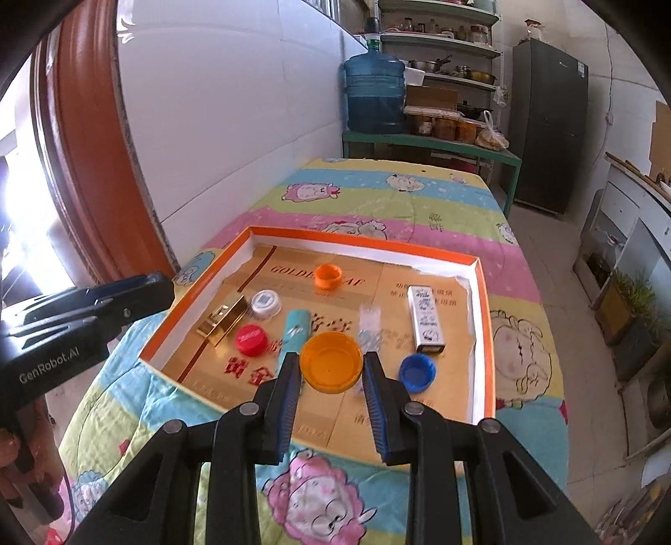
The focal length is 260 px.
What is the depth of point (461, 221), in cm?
38.5
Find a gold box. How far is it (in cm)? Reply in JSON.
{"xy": [222, 320], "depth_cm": 23.5}
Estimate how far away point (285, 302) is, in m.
0.268
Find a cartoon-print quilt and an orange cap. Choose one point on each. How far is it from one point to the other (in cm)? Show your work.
Cartoon-print quilt: pixel (377, 201), depth: about 44.1 cm
Orange cap: pixel (331, 366), depth: about 11.8 cm
Gap across the image: about 21.6 cm
Depth gap = 44.1 - 11.8 = 32.3 cm
Straight-line distance = sqrt(gap across the image^2 + depth gap^2) = sqrt(21.6^2 + 32.3^2) = 38.9 cm
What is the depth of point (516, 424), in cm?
15.5
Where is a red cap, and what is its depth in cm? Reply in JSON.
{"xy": [251, 338], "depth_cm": 22.3}
